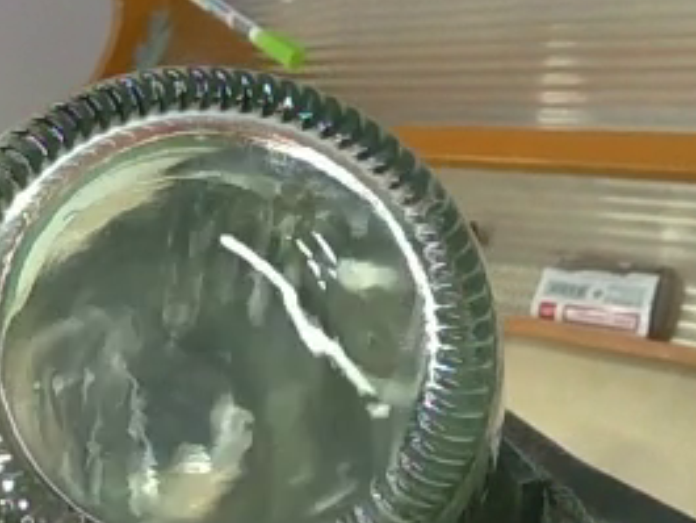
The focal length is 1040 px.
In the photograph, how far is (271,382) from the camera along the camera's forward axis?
4.28 inches

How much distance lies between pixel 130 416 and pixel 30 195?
2.6cm

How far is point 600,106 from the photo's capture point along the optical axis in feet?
1.629

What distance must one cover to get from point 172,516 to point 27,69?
78.4 centimetres

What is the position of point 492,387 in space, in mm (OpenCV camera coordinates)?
(14, 13, 109)

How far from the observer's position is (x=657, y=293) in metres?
0.579

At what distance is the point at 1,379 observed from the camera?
0.328ft

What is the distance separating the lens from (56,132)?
10.9cm

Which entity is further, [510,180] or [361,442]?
[510,180]

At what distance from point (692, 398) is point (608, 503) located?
491 millimetres

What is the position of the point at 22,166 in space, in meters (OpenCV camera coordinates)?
(-0.035, -0.010, 0.107)

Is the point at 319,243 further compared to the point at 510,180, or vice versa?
the point at 510,180

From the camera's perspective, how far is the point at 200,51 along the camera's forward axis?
67.6 centimetres

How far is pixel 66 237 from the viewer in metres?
0.107

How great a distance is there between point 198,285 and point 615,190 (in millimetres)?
560

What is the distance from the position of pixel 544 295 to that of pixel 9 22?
47.6 cm

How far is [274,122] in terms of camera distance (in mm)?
115

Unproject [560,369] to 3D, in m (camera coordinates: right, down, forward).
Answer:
(0.119, 0.062, 0.610)

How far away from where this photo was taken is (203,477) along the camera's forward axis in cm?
10.4
